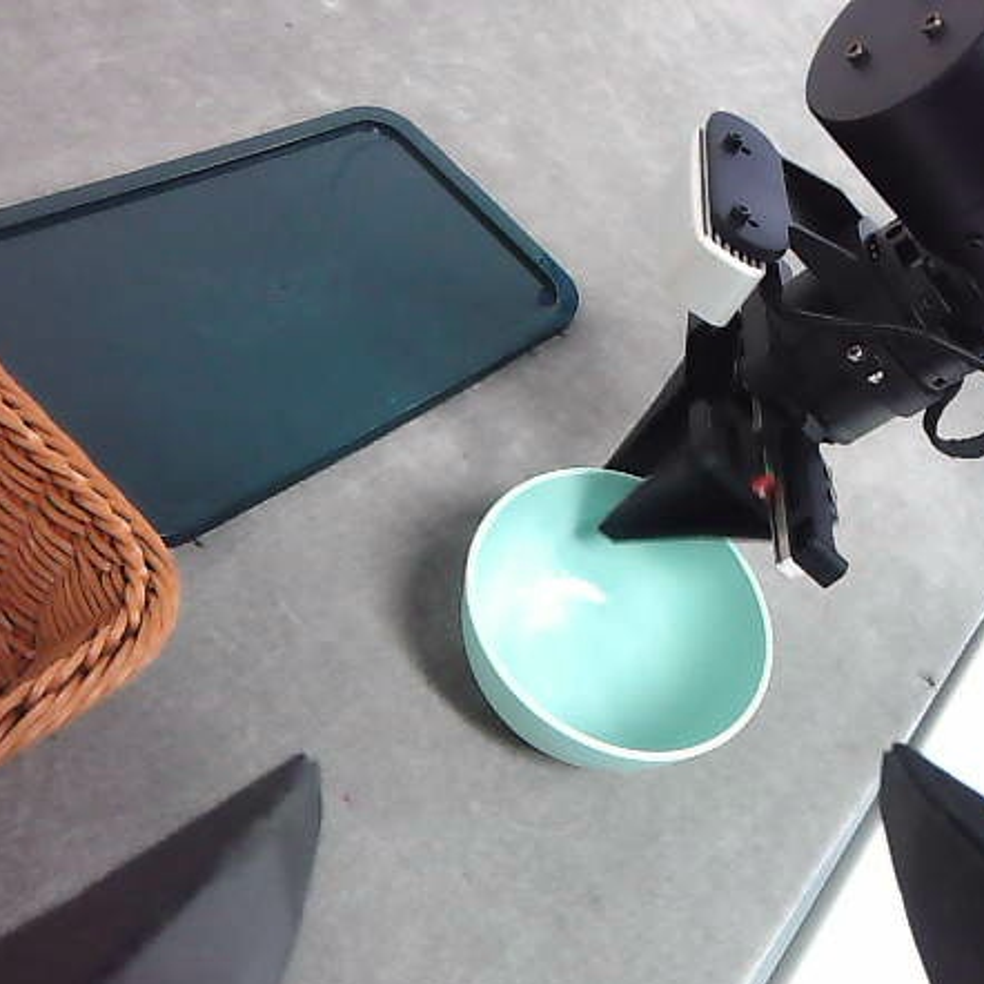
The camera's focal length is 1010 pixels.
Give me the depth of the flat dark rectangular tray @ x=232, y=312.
44 cm
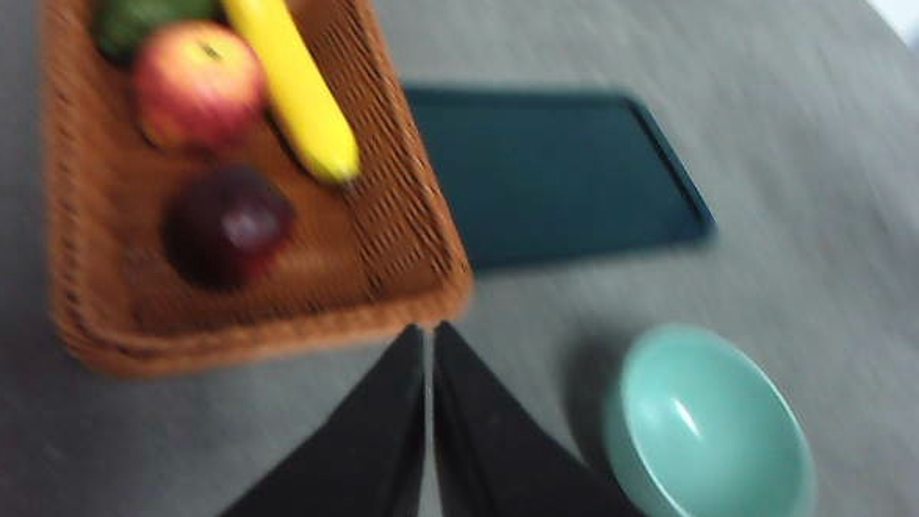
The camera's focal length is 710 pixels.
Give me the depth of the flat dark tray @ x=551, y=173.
55 cm
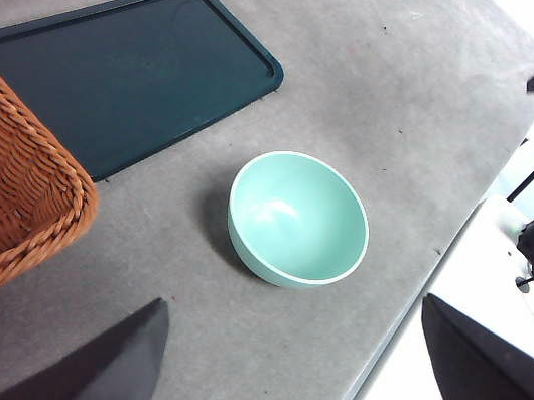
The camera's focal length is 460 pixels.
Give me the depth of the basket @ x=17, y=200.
32 cm
